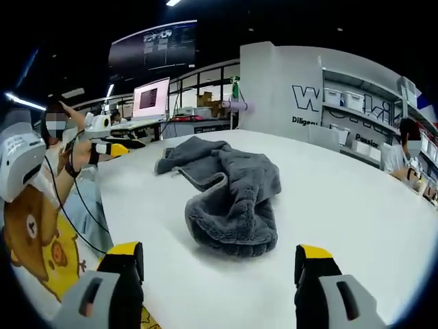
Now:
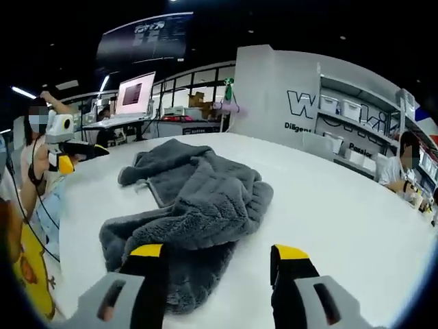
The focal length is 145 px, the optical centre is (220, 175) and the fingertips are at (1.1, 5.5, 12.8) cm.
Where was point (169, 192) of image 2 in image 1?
[201, 175]
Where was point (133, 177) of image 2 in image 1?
[168, 166]
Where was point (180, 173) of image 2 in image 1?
[205, 162]
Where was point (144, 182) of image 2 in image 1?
[177, 170]
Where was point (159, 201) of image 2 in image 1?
[195, 182]
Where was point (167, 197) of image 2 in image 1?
[201, 179]
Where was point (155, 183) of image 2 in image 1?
[187, 170]
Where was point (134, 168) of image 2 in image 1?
[167, 160]
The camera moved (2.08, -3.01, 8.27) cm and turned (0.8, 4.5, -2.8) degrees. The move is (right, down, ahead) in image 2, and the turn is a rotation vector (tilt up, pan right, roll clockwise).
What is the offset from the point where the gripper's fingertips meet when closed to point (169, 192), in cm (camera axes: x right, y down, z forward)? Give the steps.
In image 1: (201, 175)
Lens distortion: too large to triangulate
Estimated depth ~ 26.4 cm
Right of the camera ~ -9.7 cm
Down from the camera ~ 3.1 cm
Offset = (right, down, depth) - fingertips = (-9.7, 3.1, 26.4) - (1.1, 5.5, 12.8) = (-10.8, -2.4, 13.6) cm
Is that point where the fingertips would close? no
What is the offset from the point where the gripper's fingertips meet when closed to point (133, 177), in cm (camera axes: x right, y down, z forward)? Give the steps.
In image 1: (168, 166)
Lens distortion: too large to triangulate
Estimated depth ~ 28.8 cm
Right of the camera ~ -19.6 cm
Down from the camera ~ 0.4 cm
Offset = (right, down, depth) - fingertips = (-19.6, 0.4, 28.8) - (1.1, 5.5, 12.8) = (-20.7, -5.1, 16.0) cm
Is that point where the fingertips would close? no
